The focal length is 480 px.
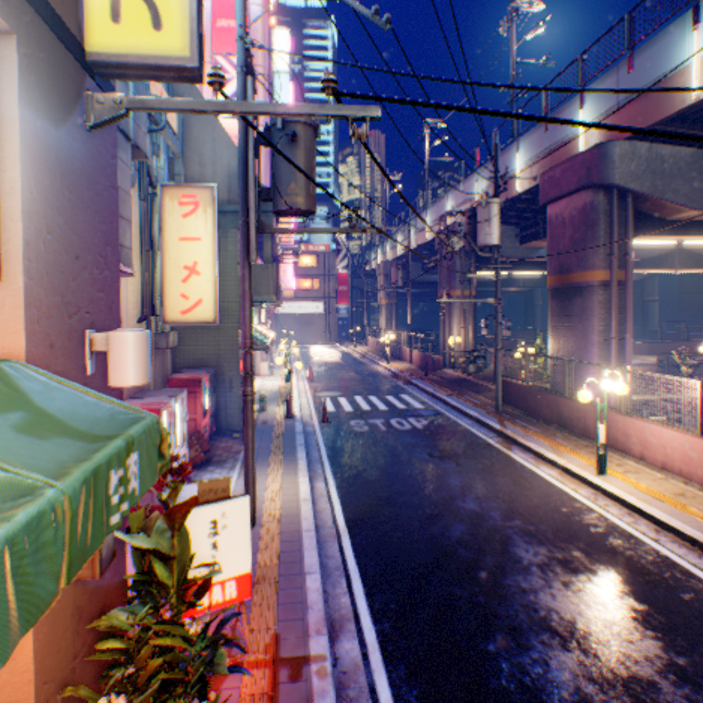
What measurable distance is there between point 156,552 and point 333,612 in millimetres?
3333

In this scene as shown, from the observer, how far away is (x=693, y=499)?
975 centimetres

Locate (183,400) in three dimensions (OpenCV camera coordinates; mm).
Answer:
(-3856, 1101, 11061)

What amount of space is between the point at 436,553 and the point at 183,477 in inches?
208

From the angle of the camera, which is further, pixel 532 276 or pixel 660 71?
pixel 532 276

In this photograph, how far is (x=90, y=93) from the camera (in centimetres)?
348

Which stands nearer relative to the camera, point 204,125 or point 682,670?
point 682,670

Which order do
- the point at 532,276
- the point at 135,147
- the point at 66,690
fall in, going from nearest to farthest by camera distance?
the point at 66,690 < the point at 135,147 < the point at 532,276

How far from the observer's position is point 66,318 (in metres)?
3.23

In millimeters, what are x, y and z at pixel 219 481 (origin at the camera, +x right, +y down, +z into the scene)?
(-1497, 1458, 5521)

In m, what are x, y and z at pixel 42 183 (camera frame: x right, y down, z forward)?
(-1.91, -1.04, 2.88)

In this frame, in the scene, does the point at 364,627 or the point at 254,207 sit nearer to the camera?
the point at 364,627

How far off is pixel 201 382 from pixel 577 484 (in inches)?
384

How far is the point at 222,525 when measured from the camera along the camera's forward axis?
552 centimetres

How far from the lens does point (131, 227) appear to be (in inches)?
341

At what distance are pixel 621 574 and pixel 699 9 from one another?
46.5 feet

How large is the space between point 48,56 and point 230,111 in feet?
3.96

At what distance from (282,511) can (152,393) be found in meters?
3.90

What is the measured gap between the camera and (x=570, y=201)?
17.1 meters

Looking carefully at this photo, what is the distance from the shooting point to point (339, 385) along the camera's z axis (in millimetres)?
26304

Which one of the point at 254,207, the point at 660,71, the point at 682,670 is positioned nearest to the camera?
the point at 682,670

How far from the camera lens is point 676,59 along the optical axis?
13.0 meters

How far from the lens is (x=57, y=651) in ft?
10.4
